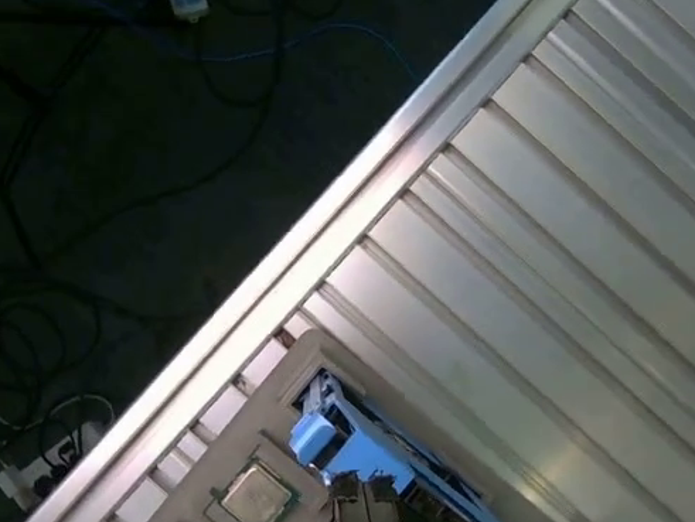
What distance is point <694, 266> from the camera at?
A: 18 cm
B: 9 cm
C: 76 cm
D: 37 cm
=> D: 37 cm
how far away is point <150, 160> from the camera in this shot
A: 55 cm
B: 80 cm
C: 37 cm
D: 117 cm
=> D: 117 cm
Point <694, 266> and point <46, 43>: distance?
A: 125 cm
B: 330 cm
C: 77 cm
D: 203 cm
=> A: 125 cm
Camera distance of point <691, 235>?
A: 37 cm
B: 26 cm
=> A: 37 cm
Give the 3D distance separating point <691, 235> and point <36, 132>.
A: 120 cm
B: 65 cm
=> A: 120 cm
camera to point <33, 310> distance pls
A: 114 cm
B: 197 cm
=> A: 114 cm
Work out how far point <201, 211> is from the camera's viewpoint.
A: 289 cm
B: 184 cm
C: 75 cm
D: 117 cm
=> D: 117 cm
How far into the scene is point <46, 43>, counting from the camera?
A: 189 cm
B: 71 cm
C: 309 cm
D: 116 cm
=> D: 116 cm
